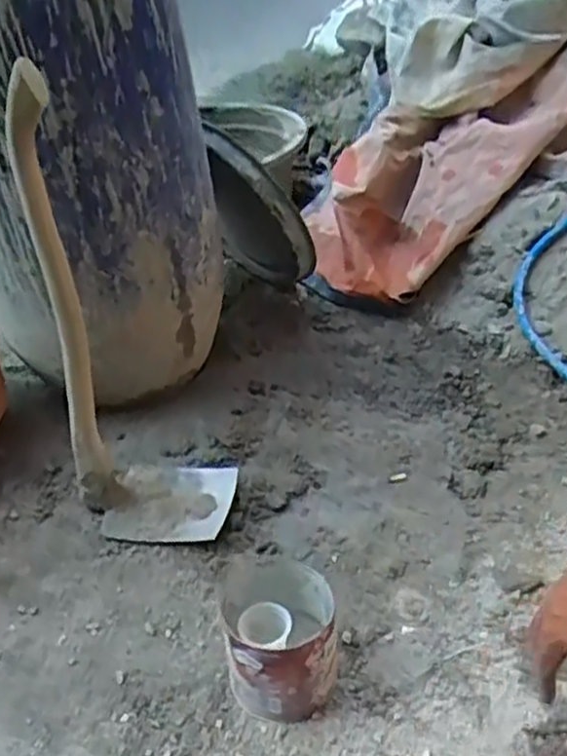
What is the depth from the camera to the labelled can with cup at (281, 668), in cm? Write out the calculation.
Edges: (278, 555), (278, 721)
Actual size parallel to the image plane ≈ 22.8 cm
Size in pixels = 721 − 555 = 166 px
Focal length ≈ 770 px
Distance = focal length × actual size ÷ size in pixels = 770 × 22.8 ÷ 166 = 105.8 cm
